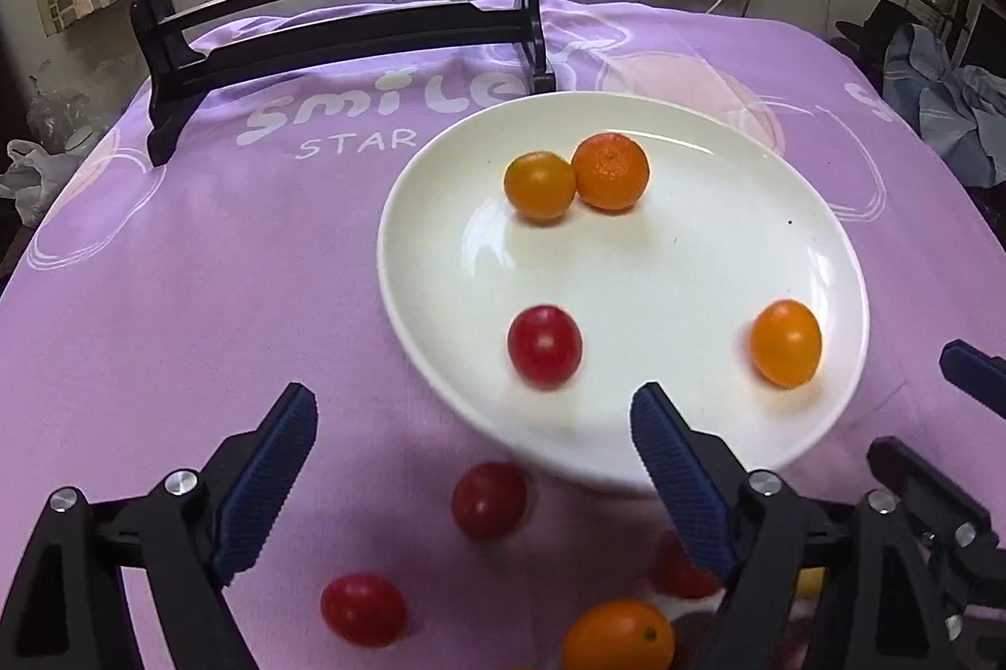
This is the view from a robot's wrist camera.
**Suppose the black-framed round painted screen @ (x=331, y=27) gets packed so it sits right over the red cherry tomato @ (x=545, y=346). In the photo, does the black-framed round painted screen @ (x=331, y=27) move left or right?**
right

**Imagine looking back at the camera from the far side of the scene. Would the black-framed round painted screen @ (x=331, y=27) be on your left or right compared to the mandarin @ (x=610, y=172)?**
right

